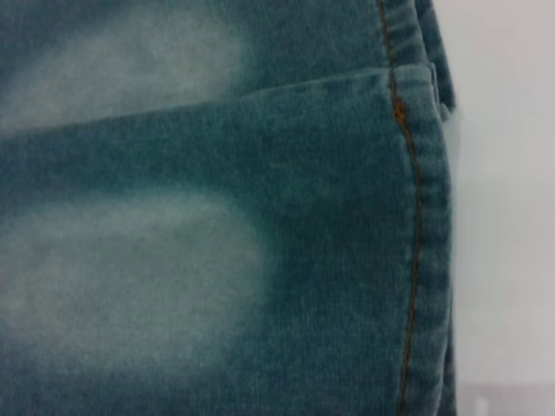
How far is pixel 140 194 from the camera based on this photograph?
25.9 cm

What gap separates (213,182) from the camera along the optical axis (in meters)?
0.24

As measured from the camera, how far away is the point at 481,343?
0.20m

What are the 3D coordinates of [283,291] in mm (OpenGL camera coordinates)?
(0, -36, -229)

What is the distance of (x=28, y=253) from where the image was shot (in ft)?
0.93

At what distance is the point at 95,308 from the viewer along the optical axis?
10.34 inches

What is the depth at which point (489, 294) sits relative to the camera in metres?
0.20

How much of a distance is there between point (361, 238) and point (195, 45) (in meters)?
0.15

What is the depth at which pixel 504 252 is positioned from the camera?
20.5 cm

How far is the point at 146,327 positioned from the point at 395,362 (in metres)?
0.12

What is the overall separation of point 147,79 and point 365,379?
0.20 m

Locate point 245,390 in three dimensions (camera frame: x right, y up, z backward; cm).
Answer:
(-1.6, -7.7, -22.4)

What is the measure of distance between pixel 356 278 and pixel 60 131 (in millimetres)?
162

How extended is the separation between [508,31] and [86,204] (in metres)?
0.21

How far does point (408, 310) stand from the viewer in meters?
0.21

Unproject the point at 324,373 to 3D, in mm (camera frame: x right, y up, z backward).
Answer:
(17, -66, -213)

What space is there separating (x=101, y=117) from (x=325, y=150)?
5.64 inches

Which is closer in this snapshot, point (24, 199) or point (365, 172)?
point (365, 172)

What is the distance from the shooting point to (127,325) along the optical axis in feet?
0.83
